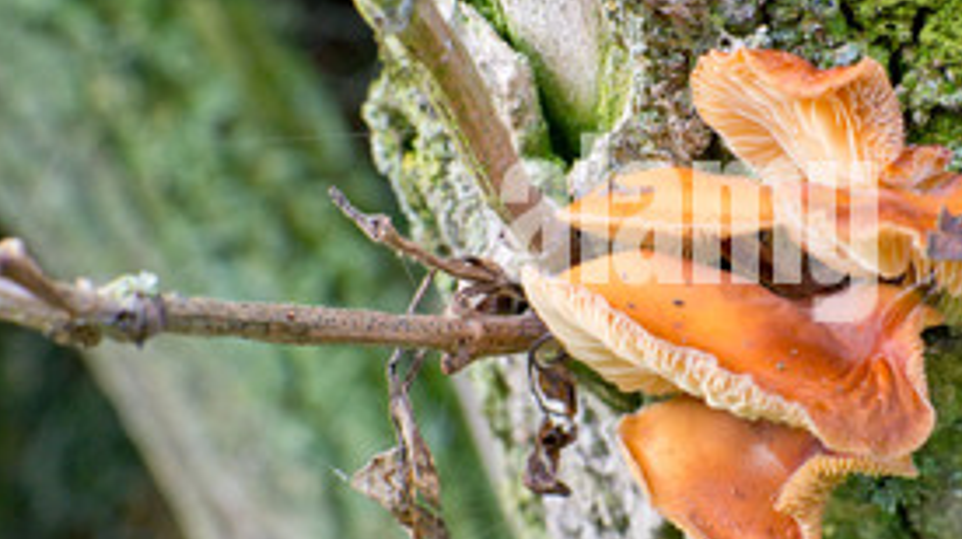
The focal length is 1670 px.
Question: Tell me the distance from the viewpoint to the orange mushroom cap at pixel (750, 348). Tell me briefly.
Answer: I'd estimate 198 millimeters.

Question: Which is nearer in depth, the spot at (750, 274) or the bare twig at pixel (211, 316)? Tell me briefly.
Answer: Pretty sure it's the bare twig at pixel (211, 316).

Question: Quick sanity check: the orange bracket fungus more than 350 millimeters out from the camera? True or false?
Answer: false

Question: How far is the bare twig at pixel (211, 316) located from the orange bracket fungus at pixel (834, 337)? Tell me briefly.
Answer: Best guess: 72 millimeters.

Question: From the orange mushroom cap at pixel (750, 348), how far is the spot at (750, 274)? Tell me briefly.
Answer: Approximately 16 millimeters.

Question: Would you say the spot at (736, 113) sits under 100 millimeters away from the camera? True or false?
Answer: false

Question: Compute the norm of the vector from the spot at (820, 82) to the spot at (736, 113). Tell me briefly.
Answer: approx 18 millimeters

Question: If I'm looking through this camera, how far away is the spot at (491, 292)? Tell me briefly.
Answer: 222 millimeters or so.

